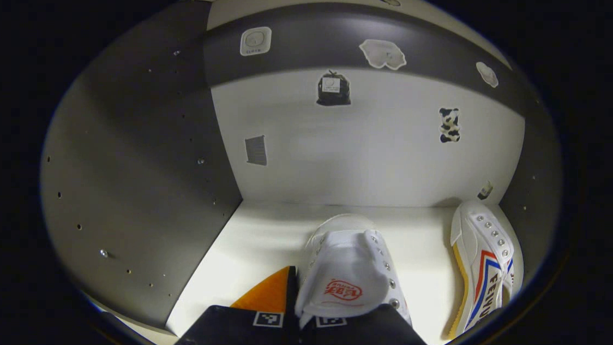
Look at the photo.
> From the camera, how far is the point at [418, 293], in cm? Roughly is fine.
11
> From the camera, how far is the point at [222, 268], in cm? Roughly is fine.
16
> How distant is the point at [403, 163] from the shelf at [256, 242], in cm? Roughly is fine.
22
> Estimate, in the real 3D scene, the distance from the point at [215, 242] to the point at [410, 99]. [cm] Roughly is fine.
31
